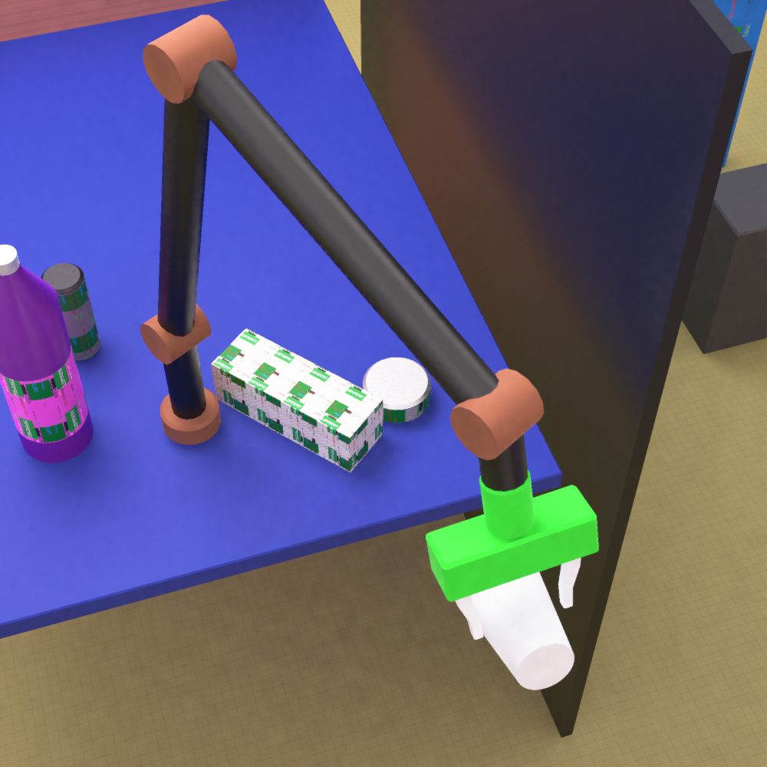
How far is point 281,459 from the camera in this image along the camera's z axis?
63.13 inches

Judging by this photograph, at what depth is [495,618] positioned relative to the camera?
1265 mm

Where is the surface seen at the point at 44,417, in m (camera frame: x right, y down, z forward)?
(-0.395, 0.040, 1.531)

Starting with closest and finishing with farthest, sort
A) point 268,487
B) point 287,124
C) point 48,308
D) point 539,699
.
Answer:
point 48,308
point 268,487
point 287,124
point 539,699

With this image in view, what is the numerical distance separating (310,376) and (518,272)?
396mm

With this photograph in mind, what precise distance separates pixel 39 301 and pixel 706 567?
1449mm

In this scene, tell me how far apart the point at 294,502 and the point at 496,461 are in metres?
0.48

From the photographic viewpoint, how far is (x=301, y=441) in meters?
1.61

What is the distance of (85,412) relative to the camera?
5.202ft

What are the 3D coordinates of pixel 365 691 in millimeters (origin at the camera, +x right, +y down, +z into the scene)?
(-31, 528, 2257)

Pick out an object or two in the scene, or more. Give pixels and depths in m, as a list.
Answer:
- cup [525,631]: 1.237 m
- box [298,399]: 1.573 m

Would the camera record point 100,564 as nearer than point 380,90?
Yes

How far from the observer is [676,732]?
2210 mm

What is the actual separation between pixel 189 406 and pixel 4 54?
858mm

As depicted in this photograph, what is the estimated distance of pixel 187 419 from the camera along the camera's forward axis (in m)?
1.60

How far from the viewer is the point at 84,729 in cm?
221.0

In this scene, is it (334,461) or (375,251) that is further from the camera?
(334,461)

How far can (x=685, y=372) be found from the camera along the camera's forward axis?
2715 mm
